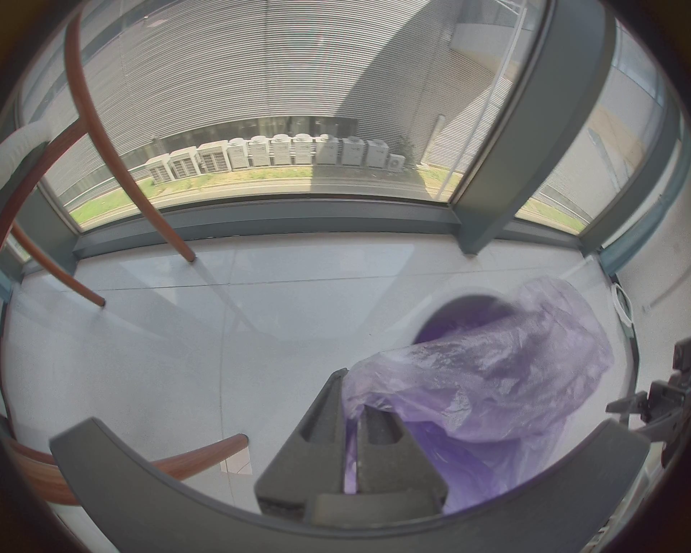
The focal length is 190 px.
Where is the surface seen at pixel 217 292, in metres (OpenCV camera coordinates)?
(-0.280, 0.033, 0.362)

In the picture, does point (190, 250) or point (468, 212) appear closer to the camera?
point (190, 250)

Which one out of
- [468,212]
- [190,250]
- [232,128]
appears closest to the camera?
[232,128]

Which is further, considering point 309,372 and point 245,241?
point 245,241

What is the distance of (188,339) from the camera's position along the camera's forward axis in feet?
0.996

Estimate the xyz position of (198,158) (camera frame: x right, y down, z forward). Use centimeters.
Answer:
(-34.7, -27.9, 32.2)

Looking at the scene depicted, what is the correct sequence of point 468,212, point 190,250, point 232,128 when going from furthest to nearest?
1. point 468,212
2. point 190,250
3. point 232,128

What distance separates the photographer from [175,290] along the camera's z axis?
1.128 feet

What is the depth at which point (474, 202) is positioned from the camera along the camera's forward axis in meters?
0.434

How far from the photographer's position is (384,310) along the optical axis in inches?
15.56

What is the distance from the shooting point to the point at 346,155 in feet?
1.295

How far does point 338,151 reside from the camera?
38.4 centimetres

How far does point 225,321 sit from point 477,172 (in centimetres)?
71.1

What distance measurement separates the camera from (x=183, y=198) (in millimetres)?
392

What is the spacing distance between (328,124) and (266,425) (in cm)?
59.5

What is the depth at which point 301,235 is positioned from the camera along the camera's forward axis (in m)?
0.462

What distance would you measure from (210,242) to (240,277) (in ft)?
0.478

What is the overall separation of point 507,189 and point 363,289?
1.373 feet

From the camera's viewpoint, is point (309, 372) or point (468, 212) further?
point (468, 212)

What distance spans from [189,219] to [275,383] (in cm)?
44.6

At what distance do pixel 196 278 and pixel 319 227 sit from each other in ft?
1.064

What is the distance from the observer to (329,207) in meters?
0.455

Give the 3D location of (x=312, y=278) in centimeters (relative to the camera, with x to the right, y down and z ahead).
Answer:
(-7.2, 0.2, 41.1)
